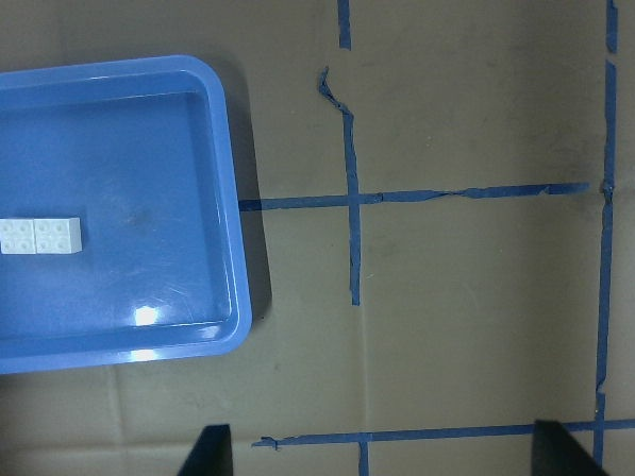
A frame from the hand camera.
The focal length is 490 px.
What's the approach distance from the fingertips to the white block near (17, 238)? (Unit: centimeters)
Around 29.3 centimeters

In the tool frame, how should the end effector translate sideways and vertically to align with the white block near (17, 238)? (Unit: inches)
12.2 inches left; 1.8 inches up

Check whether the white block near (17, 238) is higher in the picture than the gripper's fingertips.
Yes

